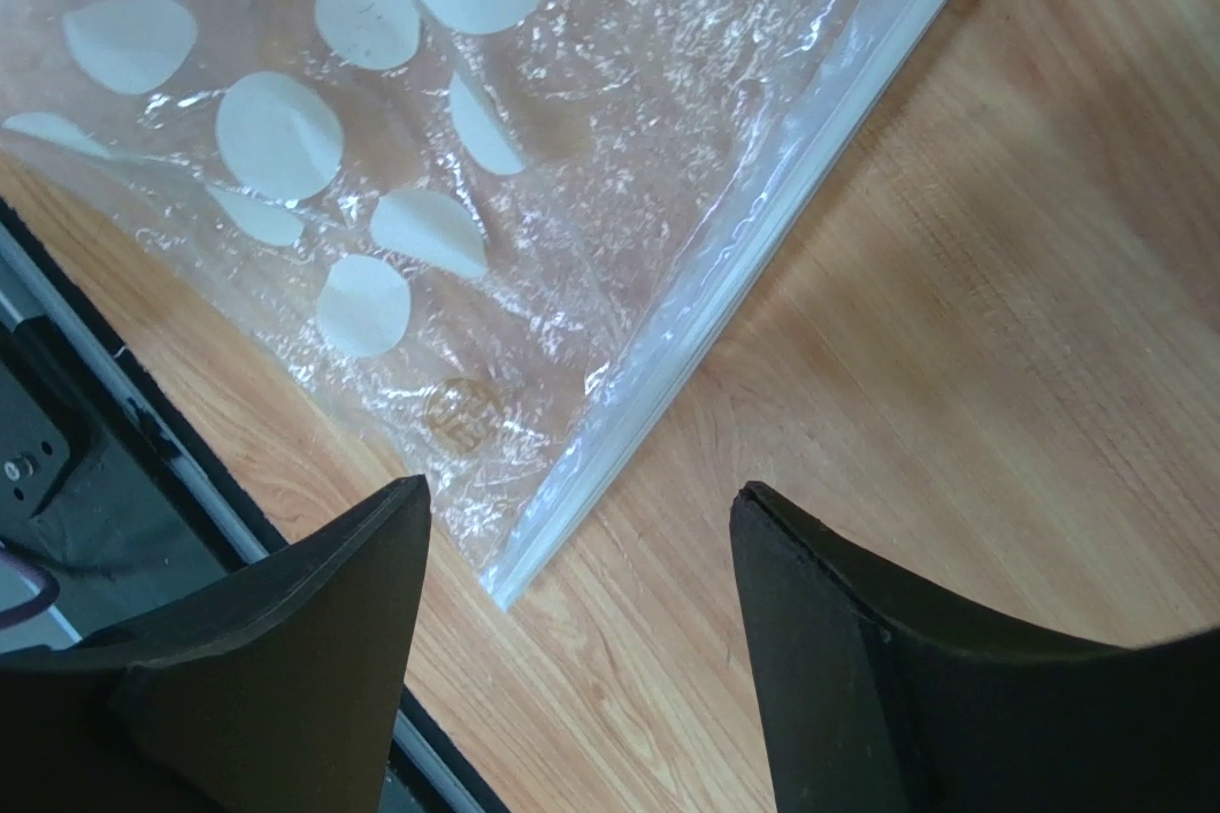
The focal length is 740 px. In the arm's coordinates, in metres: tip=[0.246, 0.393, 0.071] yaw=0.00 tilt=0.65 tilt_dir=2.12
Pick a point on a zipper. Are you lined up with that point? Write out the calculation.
Zipper: at (718, 293)
Where the gripper would land, going straight down: (652, 414)
Offset right in the picture ≈ 0.017 m
Offset up in the picture ≈ 0.033 m
Picture right, in the arm's axes = (cos(yaw), sin(yaw)) = (cos(0.00), sin(0.00)) = (1.000, 0.000)
Picture up, in the arm's axes = (-sin(yaw), cos(yaw)) = (0.000, 1.000)
Move = offset right · picture right + offset up · picture up = 0.017 · (1.000, 0.000) + 0.033 · (0.000, 1.000) = (0.017, 0.033) m
Goal = tip + move = (0.246, 0.393) + (0.017, 0.033) = (0.263, 0.426) m
Distance to move = √(0.017² + 0.033²) = 0.037 m
Lined up (within 0.02 m)? 0.037 ≥ 0.02, so no
